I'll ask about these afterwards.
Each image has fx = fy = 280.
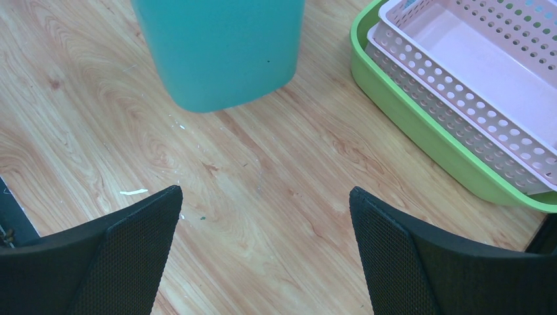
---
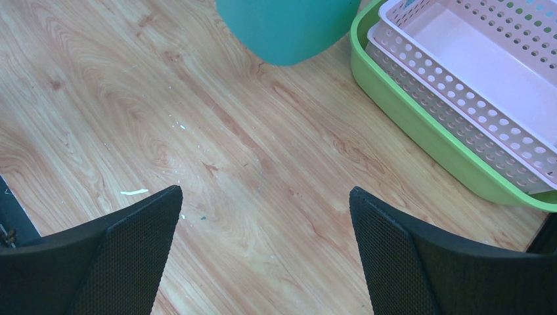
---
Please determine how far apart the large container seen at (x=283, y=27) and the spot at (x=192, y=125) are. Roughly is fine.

roughly 18cm

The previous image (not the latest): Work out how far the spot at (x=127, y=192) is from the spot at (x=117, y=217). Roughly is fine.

roughly 29cm

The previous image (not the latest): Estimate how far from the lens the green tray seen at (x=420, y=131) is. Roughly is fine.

roughly 37cm

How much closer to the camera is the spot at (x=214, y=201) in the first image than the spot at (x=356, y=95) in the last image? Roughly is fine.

7cm

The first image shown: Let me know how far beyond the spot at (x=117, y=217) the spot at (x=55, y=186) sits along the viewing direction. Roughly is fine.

roughly 25cm

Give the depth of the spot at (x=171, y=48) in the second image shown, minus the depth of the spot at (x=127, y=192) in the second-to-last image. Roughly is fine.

9cm

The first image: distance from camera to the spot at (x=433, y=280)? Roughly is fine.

roughly 7cm

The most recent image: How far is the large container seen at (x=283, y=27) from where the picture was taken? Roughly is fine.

roughly 38cm

